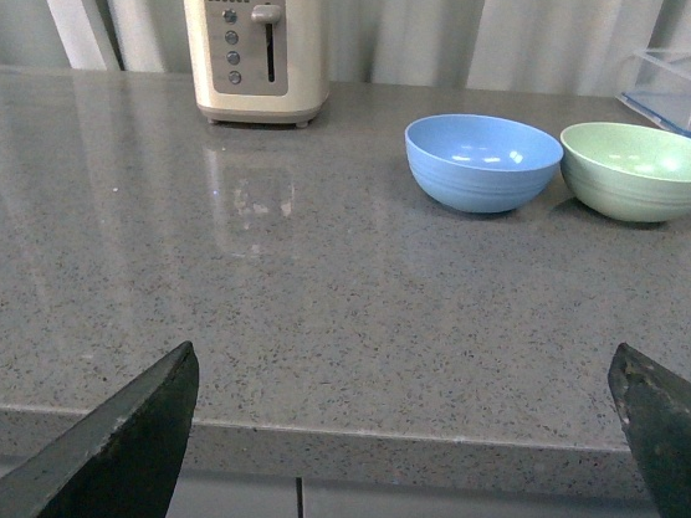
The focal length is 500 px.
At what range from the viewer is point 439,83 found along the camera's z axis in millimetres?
803

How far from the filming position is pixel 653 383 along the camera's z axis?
8.6 centimetres

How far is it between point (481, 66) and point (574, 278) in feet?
1.758

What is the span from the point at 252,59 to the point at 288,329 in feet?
1.171

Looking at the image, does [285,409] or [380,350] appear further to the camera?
[380,350]

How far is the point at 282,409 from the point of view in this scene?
246 mm

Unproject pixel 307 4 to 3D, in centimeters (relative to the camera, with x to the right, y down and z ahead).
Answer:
(-4.0, -26.6, 51.5)

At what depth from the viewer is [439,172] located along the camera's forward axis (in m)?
0.382

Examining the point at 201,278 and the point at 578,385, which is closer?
the point at 578,385

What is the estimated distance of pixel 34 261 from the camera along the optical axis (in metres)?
0.346

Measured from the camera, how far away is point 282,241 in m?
0.377

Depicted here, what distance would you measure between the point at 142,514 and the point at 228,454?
0.179m

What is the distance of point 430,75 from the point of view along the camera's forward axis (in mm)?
791

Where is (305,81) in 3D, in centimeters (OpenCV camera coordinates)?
(-4.5, -19.9, 55.4)

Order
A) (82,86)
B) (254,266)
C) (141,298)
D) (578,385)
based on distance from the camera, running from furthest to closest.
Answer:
(82,86) → (254,266) → (141,298) → (578,385)

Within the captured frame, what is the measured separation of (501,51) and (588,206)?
0.437 metres

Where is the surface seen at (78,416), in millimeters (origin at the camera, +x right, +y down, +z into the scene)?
(-130, 77, 242)

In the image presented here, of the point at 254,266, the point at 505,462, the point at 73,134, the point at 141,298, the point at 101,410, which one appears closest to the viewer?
the point at 101,410

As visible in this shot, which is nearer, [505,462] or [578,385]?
[505,462]

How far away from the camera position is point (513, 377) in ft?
0.879

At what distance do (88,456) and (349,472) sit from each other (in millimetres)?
201

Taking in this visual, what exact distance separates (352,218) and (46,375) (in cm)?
24.2

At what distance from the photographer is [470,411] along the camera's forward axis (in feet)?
0.811
